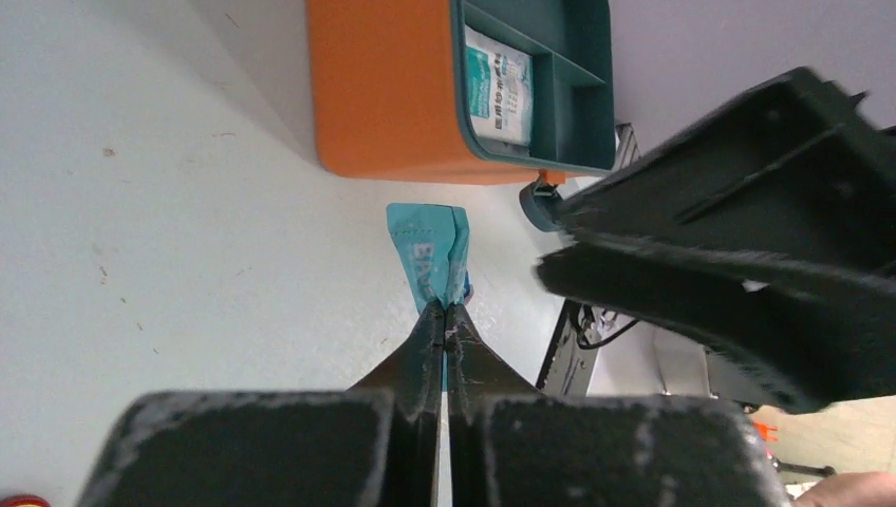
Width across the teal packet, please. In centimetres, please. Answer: 2.0 centimeters
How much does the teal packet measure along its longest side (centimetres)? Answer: 3.0 centimeters
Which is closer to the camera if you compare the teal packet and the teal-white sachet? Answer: the teal packet
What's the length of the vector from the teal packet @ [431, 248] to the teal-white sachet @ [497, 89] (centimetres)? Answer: 16.4 centimeters
